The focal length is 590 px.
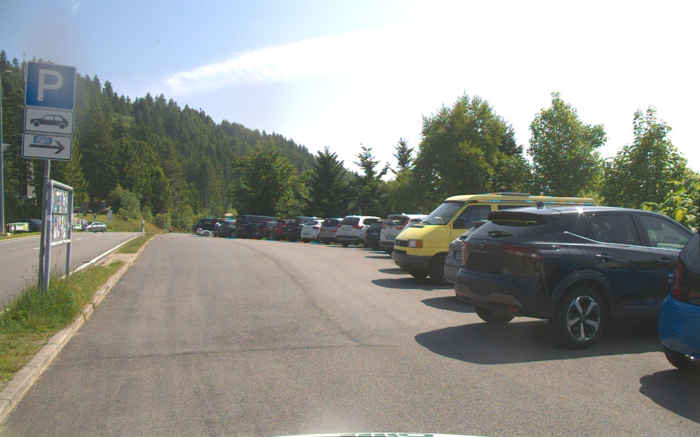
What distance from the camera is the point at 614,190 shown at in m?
20.0

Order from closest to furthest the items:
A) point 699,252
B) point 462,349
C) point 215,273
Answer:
point 699,252 → point 462,349 → point 215,273

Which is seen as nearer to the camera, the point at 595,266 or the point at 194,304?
the point at 595,266

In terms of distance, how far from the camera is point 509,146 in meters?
37.1

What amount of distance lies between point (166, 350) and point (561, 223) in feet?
15.5

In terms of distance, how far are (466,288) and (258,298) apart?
14.2 feet

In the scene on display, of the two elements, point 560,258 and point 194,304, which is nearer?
point 560,258

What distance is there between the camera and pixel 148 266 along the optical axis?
17.0m

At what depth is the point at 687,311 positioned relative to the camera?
5480 millimetres

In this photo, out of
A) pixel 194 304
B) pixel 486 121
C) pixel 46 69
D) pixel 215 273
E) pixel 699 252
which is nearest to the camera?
pixel 699 252

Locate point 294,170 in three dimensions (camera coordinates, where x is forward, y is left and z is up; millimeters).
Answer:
(60994, 6385, 4396)

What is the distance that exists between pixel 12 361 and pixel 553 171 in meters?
30.4

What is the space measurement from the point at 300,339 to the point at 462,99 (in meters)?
31.1

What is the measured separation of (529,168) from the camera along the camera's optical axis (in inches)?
1354

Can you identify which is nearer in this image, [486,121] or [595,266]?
[595,266]

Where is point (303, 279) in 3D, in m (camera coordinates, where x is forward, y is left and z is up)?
(13.50, 1.21, -1.42)

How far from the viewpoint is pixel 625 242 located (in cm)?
691

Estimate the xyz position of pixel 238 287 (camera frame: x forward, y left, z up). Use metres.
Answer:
(12.25, 2.43, -1.43)

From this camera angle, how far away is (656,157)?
19.4 m

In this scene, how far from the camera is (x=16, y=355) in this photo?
586cm

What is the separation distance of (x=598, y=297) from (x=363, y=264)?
11.6 meters

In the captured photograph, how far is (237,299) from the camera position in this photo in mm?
10442

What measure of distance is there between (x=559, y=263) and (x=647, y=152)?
1458cm
